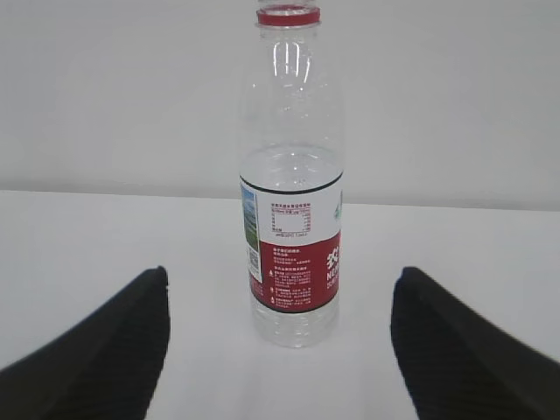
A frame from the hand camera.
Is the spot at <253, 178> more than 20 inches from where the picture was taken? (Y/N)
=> N
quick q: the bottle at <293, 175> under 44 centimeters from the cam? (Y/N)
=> Y
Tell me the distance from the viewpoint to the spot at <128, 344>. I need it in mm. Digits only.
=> 88
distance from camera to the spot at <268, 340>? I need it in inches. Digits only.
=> 11.7
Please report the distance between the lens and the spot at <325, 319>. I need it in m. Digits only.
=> 0.286
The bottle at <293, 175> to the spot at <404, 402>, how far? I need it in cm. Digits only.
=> 15.0
